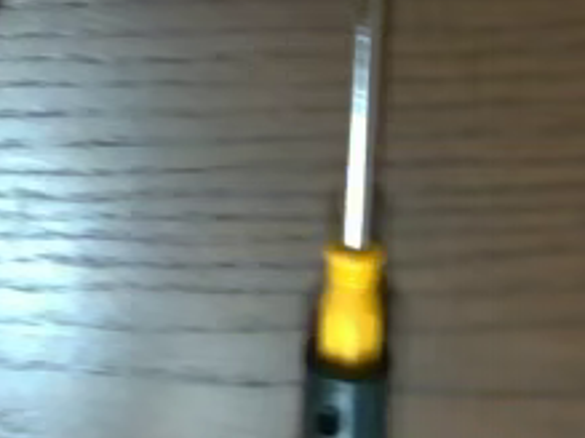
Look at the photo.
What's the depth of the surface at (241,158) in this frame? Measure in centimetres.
approx. 16.2 centimetres
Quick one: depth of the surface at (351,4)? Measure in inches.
approx. 5.9 inches
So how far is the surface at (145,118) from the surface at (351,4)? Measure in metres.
approx. 0.042 metres
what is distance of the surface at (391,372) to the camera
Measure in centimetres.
approx. 18.7 centimetres
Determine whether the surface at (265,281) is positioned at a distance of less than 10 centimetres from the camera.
no
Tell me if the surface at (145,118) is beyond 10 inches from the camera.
no
